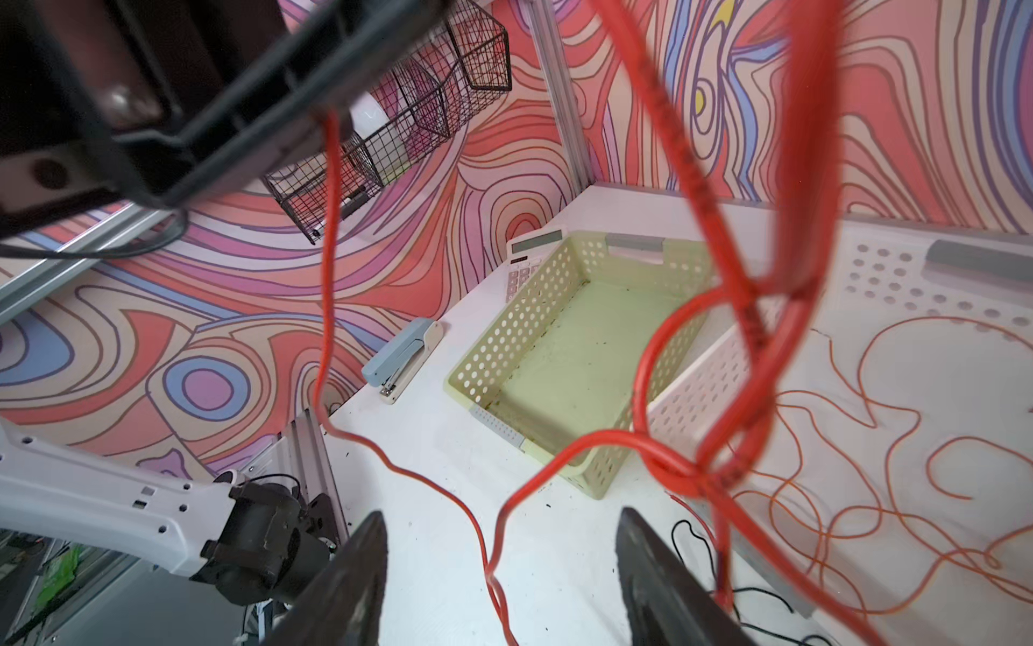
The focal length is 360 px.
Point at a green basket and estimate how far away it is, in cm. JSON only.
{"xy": [543, 378], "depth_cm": 48.7}
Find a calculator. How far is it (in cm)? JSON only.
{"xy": [529, 247], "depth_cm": 66.5}
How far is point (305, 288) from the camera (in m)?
0.615
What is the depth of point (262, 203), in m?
0.543
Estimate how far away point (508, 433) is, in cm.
35.5
